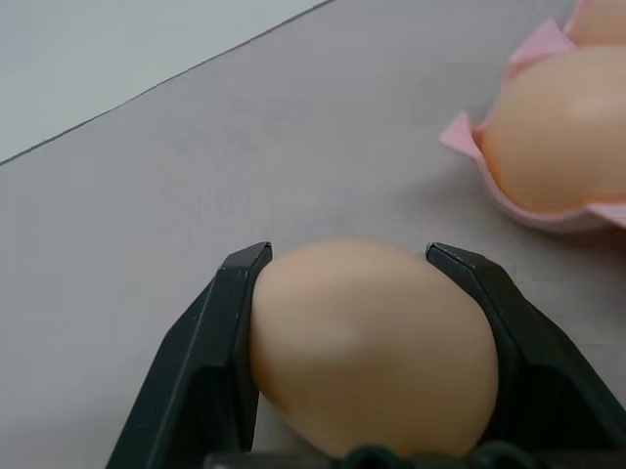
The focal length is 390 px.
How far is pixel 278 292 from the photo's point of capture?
2.78 inches

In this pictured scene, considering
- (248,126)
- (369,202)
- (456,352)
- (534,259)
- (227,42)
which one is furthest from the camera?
(227,42)

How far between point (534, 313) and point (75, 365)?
108mm

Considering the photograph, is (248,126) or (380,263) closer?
(380,263)

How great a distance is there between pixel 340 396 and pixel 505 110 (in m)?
0.073

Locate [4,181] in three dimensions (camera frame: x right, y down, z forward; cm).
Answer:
(-11.8, -2.1, 14.5)

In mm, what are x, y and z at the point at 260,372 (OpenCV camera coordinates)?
(-9, 24, 68)

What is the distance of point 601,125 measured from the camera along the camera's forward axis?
0.072 meters

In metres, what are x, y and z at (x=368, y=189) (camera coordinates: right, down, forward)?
(0.017, -0.015, 0.121)

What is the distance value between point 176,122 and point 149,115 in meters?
0.015

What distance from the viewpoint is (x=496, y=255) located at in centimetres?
10.0

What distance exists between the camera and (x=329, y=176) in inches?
4.98

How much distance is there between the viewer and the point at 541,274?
3.74 inches

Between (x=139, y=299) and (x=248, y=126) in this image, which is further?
(x=248, y=126)

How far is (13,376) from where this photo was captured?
0.099m

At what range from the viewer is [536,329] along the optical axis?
66mm

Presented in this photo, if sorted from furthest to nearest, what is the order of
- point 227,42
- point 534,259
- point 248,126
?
point 227,42 > point 248,126 > point 534,259

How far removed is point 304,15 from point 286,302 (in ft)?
0.557

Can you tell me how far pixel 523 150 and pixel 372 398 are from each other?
60 millimetres

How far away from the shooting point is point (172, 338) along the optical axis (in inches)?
2.60

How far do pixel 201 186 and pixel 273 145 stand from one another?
3.0 cm

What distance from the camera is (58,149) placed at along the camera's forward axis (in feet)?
0.500

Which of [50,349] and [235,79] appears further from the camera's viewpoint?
[235,79]
